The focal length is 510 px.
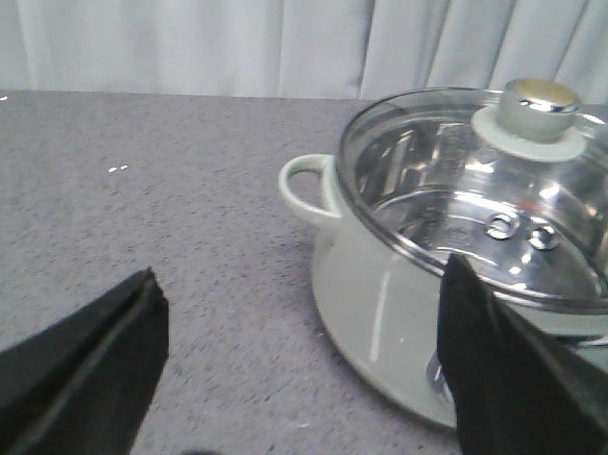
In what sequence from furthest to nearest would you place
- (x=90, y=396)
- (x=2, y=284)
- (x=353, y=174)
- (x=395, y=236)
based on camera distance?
(x=2, y=284) → (x=353, y=174) → (x=395, y=236) → (x=90, y=396)

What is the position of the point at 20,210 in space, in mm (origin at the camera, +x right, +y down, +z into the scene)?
(-263, -16, 486)

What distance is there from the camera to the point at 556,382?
7.6 centimetres

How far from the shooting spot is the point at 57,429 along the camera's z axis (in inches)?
2.88

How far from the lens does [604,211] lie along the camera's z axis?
1.227ft

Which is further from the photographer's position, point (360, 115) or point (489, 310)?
point (360, 115)

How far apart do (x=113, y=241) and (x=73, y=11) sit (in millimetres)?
320

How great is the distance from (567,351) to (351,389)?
0.979ft

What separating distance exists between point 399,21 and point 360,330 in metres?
0.46

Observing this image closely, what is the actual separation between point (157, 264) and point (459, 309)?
0.37 metres

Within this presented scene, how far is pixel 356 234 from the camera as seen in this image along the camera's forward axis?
0.30 meters

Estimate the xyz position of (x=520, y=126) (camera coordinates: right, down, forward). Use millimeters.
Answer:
(130, -61, 302)

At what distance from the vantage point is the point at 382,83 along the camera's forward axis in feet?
2.30

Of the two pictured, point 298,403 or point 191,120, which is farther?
point 191,120

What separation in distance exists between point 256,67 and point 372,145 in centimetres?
35.5

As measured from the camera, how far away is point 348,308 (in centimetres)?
33.0

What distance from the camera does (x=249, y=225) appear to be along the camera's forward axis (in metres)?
0.49

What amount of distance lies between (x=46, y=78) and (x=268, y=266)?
427mm

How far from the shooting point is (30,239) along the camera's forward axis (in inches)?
17.97

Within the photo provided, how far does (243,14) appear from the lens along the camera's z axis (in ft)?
2.05

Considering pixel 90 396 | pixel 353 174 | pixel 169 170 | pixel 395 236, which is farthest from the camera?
pixel 169 170

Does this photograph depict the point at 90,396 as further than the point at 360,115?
No

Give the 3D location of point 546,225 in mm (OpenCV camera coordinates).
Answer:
(193, -2, 404)
